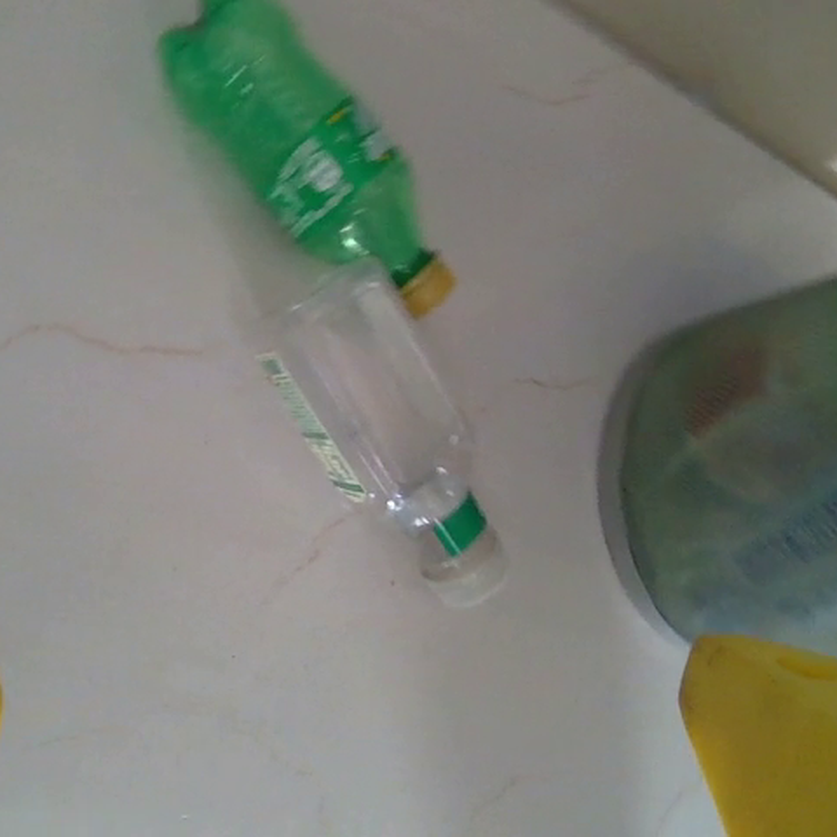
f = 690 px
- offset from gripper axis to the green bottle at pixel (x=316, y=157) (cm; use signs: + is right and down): -0.8, -4.7
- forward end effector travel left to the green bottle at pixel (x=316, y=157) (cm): 22.5
